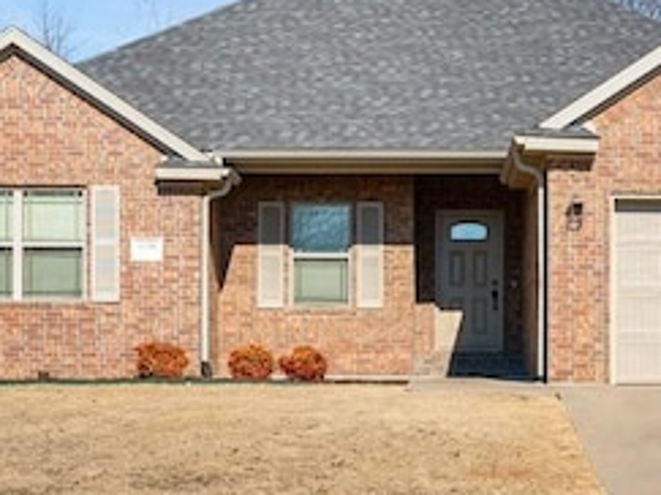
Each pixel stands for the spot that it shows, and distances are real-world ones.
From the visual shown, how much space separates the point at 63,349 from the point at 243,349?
2506 mm

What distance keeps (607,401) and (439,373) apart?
5433 millimetres

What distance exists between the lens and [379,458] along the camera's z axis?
48.3ft

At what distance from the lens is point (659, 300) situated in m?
19.4

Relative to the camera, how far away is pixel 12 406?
1901 cm

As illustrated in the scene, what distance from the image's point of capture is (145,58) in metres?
25.7

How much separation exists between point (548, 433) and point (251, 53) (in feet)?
37.5

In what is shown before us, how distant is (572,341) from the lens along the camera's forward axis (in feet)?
63.5

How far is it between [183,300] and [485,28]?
781 centimetres

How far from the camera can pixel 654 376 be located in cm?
1934

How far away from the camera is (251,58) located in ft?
83.3

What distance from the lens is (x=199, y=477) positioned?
14.1m

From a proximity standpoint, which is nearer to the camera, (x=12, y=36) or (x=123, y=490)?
(x=123, y=490)

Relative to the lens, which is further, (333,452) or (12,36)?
(12,36)

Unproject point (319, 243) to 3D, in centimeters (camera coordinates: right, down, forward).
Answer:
(-16, -7, 2348)

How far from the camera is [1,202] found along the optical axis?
2223 centimetres

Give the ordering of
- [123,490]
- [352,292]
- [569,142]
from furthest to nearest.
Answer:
[352,292], [569,142], [123,490]

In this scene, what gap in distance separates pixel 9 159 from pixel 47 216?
38.0 inches

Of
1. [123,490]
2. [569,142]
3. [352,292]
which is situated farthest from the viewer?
[352,292]

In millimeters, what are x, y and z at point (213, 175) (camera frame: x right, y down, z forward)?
(-1624, -1015, 21565)

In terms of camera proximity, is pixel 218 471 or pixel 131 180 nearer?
pixel 218 471

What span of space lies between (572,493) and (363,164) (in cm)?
1006

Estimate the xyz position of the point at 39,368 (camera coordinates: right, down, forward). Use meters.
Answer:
(-4.07, 1.68, 22.10)
